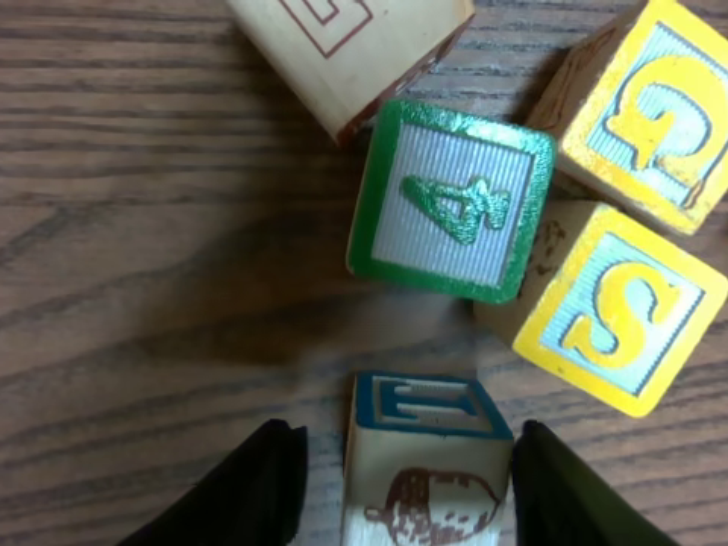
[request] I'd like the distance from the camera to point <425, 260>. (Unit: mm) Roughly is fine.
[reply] About 82 millimetres
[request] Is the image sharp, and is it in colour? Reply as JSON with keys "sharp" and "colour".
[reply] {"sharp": false, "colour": true}
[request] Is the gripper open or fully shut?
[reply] The gripper is open, with its two fingers apart.
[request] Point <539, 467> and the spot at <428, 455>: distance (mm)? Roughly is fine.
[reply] About 21 millimetres
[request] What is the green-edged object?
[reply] It is a toy block with a number 4 on it.
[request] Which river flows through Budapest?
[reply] The Danube
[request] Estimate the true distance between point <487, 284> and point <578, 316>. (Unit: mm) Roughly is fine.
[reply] About 18 millimetres
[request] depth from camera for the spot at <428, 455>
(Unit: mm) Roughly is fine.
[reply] About 89 millimetres
